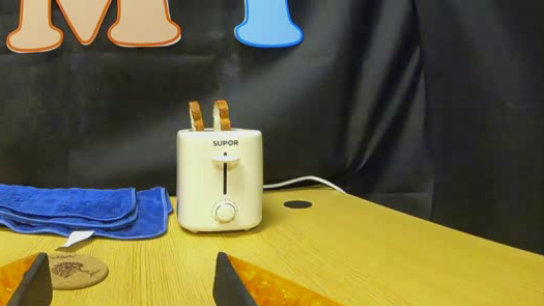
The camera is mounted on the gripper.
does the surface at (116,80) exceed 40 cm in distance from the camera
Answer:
yes
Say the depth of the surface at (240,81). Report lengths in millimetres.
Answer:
701 mm
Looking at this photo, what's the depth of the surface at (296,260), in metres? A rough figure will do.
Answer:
0.41 m
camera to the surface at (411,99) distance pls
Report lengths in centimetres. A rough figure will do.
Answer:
79 cm
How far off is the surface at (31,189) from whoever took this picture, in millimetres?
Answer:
504 mm
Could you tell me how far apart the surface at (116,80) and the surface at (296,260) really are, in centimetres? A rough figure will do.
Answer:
52 cm
